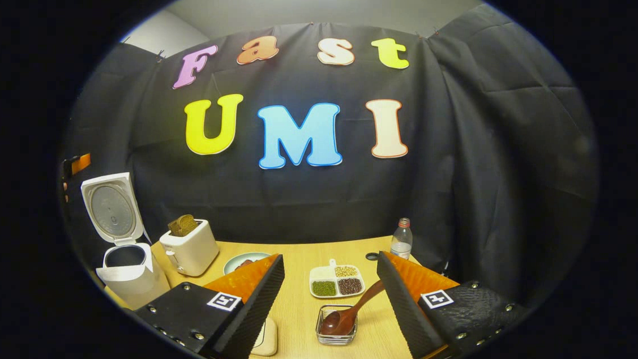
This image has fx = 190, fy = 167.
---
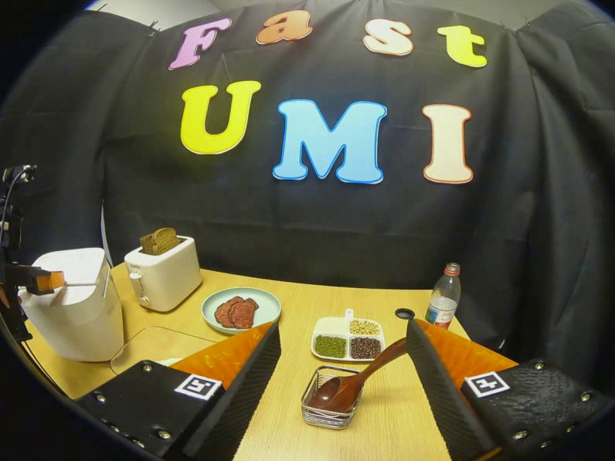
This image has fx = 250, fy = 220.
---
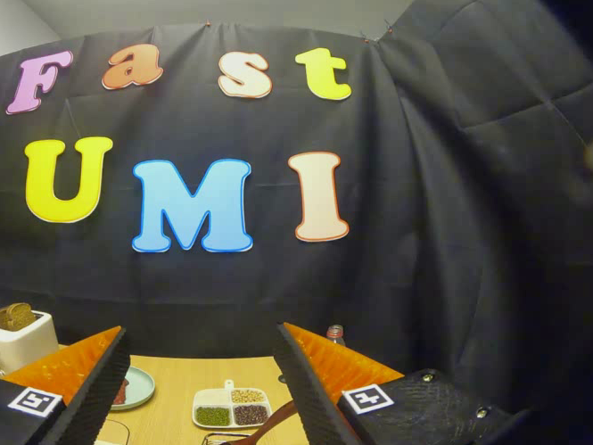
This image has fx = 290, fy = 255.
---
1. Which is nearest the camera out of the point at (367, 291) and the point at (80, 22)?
the point at (367, 291)
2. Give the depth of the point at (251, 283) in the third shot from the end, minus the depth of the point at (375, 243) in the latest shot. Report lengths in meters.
-0.786m
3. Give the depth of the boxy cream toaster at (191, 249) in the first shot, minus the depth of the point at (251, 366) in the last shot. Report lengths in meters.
-0.237m
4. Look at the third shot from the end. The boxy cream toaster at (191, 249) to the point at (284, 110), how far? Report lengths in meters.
0.710m
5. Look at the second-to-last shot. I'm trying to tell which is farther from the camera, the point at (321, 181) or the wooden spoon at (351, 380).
the point at (321, 181)
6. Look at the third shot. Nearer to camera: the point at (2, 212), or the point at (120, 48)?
the point at (2, 212)
